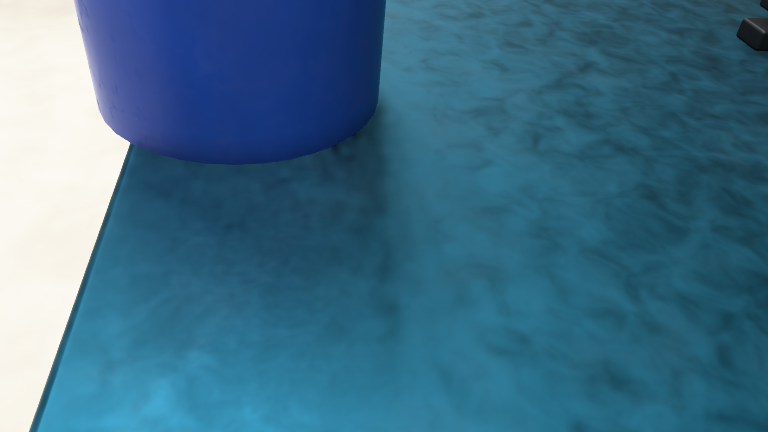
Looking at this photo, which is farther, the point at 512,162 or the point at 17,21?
the point at 17,21

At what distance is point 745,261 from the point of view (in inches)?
31.07

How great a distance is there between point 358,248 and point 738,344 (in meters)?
0.425

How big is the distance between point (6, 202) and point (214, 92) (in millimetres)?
1637

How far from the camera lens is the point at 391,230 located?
784 mm

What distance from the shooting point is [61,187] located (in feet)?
7.089

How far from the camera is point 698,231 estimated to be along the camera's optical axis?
0.830 m

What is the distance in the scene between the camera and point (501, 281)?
28.65 inches

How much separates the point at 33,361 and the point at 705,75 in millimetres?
1668

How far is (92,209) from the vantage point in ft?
6.836

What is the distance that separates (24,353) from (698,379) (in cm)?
158.5

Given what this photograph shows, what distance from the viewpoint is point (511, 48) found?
124.6 centimetres

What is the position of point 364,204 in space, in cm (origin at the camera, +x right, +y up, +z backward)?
(-2.5, 1.5, -82.1)

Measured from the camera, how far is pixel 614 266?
76.3 cm

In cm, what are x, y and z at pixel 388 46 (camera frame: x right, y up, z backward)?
(0.9, 32.1, -120.9)

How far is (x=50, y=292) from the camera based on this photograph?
1.790 meters

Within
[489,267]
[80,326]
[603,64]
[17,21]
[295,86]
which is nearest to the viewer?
[80,326]

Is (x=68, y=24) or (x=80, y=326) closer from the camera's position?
(x=80, y=326)

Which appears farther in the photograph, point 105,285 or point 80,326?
point 105,285

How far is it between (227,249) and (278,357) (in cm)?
17.0

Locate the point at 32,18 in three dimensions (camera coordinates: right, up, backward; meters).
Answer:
(-1.761, 0.989, -3.200)

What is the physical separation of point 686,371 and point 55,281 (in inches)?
67.46

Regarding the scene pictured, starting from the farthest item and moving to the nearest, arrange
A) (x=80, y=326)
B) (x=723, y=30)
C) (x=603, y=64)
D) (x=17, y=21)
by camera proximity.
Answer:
(x=17, y=21), (x=723, y=30), (x=603, y=64), (x=80, y=326)
